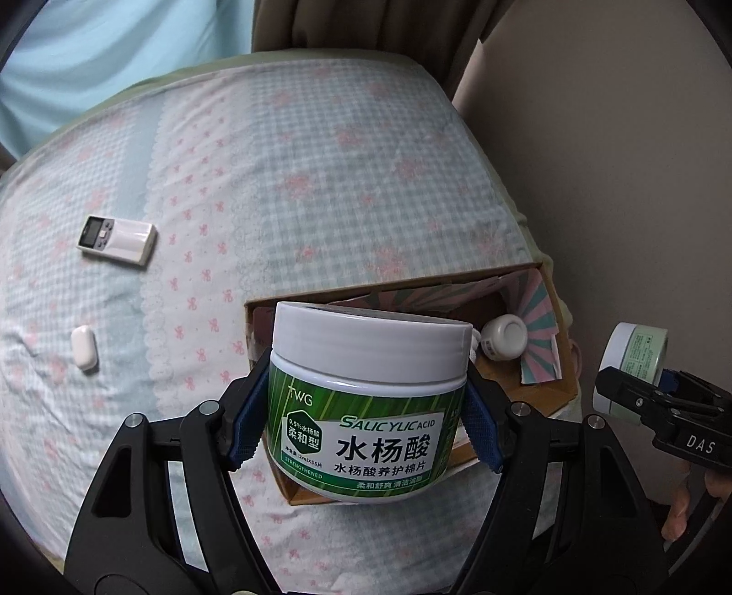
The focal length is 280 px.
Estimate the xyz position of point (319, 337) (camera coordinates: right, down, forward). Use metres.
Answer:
(-0.013, 0.015, 0.074)

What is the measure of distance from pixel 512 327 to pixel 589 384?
0.423m

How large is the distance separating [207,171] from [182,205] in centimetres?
6.3

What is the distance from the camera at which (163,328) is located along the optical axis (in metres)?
0.272

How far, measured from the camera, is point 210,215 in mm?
323

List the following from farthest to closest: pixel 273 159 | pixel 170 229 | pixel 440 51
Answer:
pixel 440 51 → pixel 273 159 → pixel 170 229

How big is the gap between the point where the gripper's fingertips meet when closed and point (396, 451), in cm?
6.3

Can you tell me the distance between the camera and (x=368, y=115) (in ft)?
1.397

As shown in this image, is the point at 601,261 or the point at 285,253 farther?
the point at 601,261

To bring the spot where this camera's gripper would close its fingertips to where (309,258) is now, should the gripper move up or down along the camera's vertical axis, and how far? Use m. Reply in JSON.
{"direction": "up", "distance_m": 0.061}

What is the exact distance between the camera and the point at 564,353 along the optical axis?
25.2cm

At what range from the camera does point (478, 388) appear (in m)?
0.087

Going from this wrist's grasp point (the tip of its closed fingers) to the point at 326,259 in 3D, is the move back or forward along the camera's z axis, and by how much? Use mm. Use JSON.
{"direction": "forward", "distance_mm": 206}

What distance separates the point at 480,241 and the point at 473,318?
0.118 meters

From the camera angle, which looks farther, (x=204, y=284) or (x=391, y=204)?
(x=391, y=204)

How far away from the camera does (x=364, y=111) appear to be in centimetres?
42.6

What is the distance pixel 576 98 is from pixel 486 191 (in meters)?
0.322

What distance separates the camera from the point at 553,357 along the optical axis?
0.875 feet

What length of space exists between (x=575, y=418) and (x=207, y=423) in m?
0.527

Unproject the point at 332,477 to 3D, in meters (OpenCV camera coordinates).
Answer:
(-0.010, 0.060, 0.070)

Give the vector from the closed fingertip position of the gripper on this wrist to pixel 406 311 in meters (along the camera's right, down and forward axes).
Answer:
(0.046, 0.000, 0.188)

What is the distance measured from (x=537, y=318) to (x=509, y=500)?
30.6 cm

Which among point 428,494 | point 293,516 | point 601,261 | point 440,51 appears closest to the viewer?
point 293,516

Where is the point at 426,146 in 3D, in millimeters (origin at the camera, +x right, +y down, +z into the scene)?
(100, -227, 430)

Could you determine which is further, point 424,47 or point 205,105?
point 424,47

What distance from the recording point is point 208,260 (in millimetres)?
307

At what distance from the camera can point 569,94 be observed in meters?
0.368
